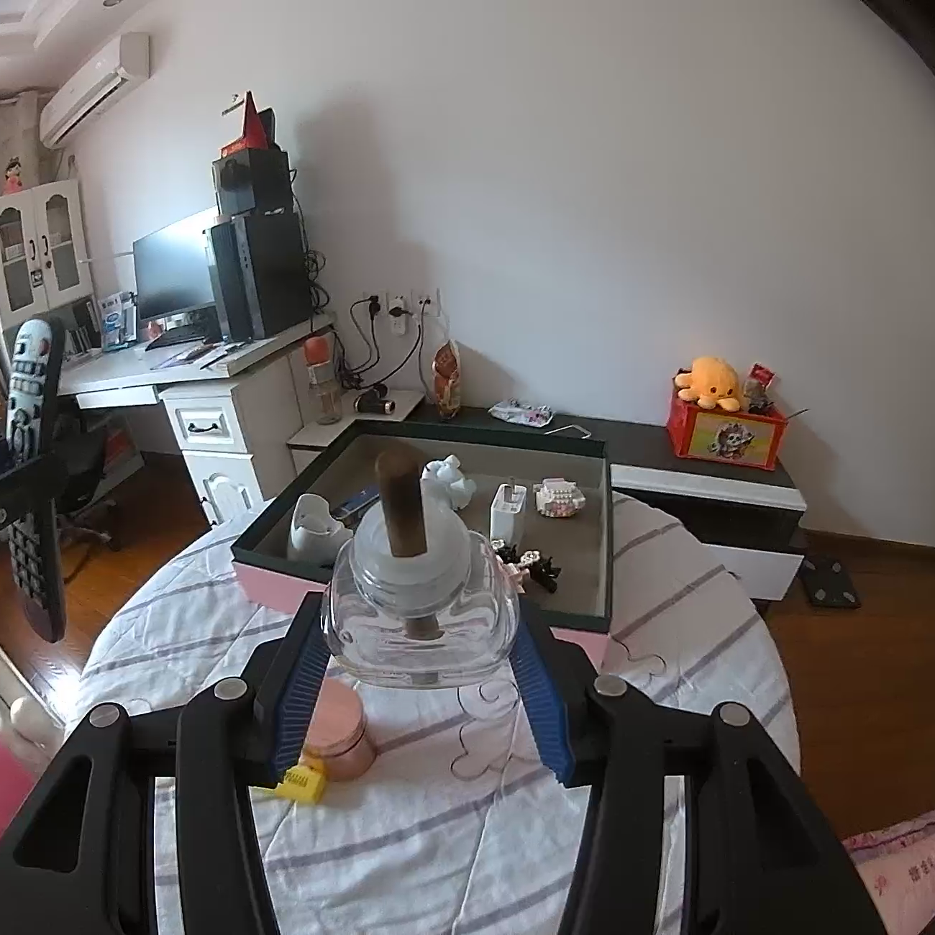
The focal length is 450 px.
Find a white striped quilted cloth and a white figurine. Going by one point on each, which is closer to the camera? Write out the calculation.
White striped quilted cloth: pixel (459, 836), depth ≈ 18.4 cm
White figurine: pixel (443, 478), depth ≈ 39.7 cm
Compare the depths: 18.4 < 39.7
Answer: white striped quilted cloth
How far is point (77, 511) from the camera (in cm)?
158.1
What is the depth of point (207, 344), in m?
1.199
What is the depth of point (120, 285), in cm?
163.1
